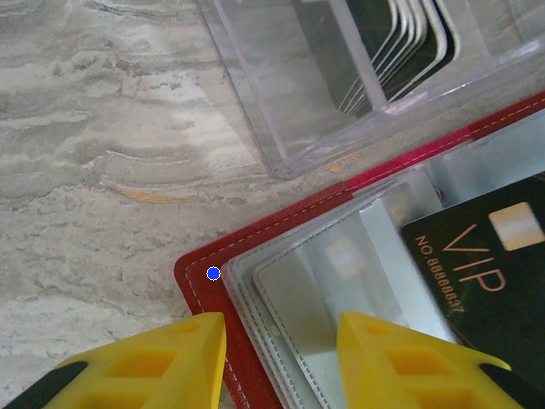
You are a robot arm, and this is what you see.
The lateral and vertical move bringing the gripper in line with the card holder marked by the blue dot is 0.020m to the left and 0.010m up.
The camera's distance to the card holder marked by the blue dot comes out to 0.100m.
